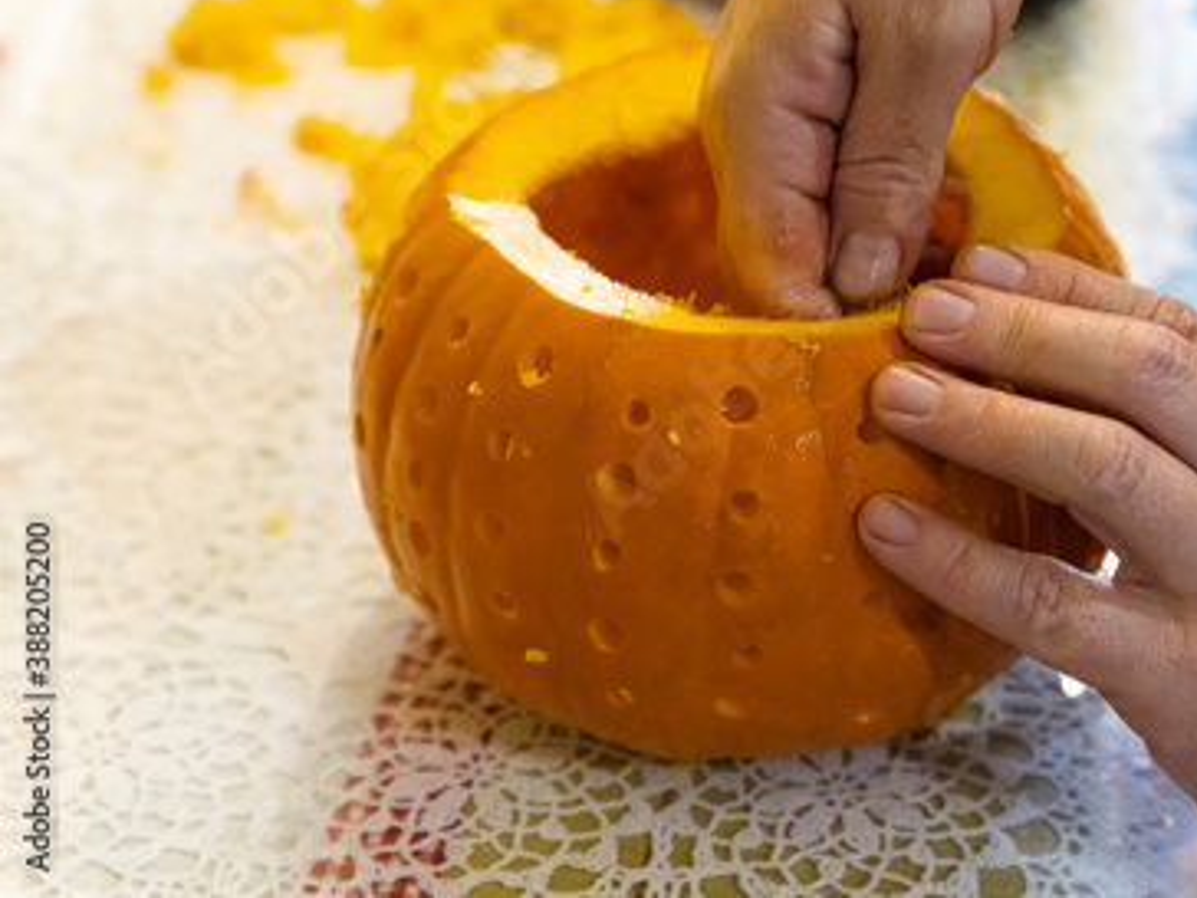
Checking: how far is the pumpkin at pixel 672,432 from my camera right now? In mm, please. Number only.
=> 582
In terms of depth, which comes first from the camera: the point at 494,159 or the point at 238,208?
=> point at 494,159
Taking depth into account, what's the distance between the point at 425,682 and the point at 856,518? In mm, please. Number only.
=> 142
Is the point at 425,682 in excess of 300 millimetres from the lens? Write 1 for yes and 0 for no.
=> 1
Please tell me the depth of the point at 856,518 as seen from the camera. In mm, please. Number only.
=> 586
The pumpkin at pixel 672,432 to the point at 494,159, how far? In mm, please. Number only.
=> 106
